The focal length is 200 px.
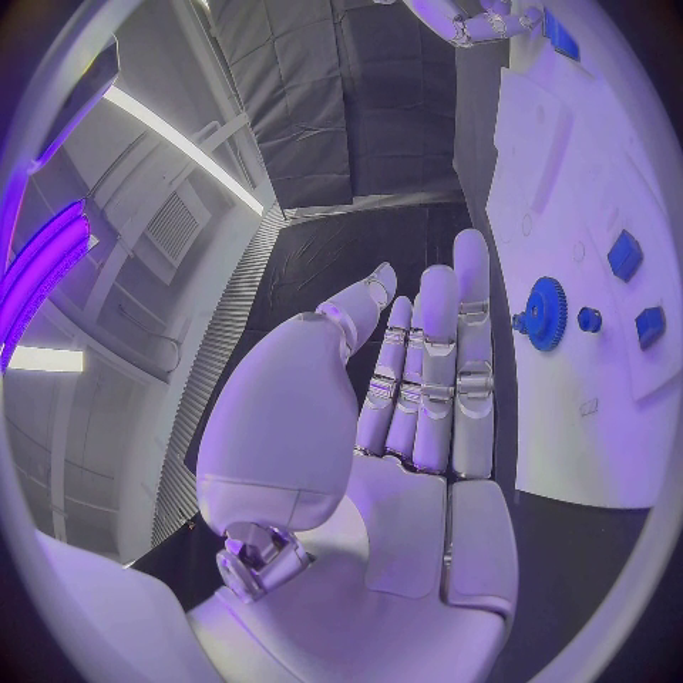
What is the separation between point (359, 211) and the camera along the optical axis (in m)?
1.092

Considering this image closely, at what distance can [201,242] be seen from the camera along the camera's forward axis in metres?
1.477

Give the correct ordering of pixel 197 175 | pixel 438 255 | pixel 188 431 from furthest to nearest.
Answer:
pixel 197 175
pixel 188 431
pixel 438 255

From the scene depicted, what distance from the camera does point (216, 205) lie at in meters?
1.604

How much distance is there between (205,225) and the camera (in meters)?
1.476

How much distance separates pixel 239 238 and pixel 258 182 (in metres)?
0.827

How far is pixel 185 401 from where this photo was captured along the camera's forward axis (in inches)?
46.15

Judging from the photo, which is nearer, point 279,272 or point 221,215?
point 279,272

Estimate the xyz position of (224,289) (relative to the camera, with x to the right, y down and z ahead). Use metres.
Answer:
(-1.052, -0.373, 1.473)

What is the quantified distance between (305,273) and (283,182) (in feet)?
1.920

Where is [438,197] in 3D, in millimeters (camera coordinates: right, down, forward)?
(549, -683, 935)

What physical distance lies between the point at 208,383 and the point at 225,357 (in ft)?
0.696

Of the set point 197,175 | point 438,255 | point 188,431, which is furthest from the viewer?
point 197,175

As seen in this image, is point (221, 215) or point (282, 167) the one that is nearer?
point (282, 167)

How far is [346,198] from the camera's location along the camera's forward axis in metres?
1.106

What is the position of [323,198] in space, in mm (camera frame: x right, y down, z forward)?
(-139, -760, 1136)

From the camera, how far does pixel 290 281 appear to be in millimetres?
1085

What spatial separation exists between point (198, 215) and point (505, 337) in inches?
87.62

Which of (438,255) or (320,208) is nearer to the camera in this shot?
(438,255)

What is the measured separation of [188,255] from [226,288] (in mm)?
536

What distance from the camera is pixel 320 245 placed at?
1096 millimetres

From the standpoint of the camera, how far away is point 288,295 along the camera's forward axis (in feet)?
3.468

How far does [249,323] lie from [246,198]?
1161 mm
